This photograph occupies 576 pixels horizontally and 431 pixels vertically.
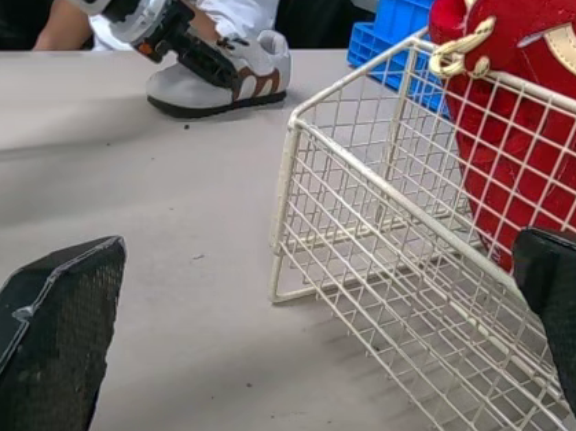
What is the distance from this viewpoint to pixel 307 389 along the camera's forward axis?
257mm

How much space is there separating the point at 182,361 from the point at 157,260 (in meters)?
0.080

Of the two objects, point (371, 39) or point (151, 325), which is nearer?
point (151, 325)

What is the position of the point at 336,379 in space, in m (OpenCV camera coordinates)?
(0.023, 0.080, 0.265)

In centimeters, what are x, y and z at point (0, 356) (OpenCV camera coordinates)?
(-3.3, 1.6, 6.1)

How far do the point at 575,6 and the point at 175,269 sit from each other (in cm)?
23.6

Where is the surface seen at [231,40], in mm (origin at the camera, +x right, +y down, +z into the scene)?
(-55, -169, 512)

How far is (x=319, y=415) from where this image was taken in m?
0.247

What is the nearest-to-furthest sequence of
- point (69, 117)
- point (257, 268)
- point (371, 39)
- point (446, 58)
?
1. point (446, 58)
2. point (257, 268)
3. point (69, 117)
4. point (371, 39)

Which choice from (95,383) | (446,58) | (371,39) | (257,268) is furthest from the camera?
(371,39)

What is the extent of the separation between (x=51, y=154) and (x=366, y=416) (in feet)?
1.001

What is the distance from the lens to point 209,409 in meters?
0.239

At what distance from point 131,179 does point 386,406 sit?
0.804ft

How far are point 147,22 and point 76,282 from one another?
1.329 feet

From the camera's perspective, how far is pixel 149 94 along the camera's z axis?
0.501 meters

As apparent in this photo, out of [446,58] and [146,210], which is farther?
[146,210]

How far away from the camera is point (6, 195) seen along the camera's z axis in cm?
35.7

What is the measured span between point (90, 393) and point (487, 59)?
0.190 metres

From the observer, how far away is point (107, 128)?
46.5 centimetres

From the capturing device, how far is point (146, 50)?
1.527 feet

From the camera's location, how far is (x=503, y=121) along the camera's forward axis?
22.0cm

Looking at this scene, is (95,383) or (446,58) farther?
(446,58)

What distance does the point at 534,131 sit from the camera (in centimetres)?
21.1
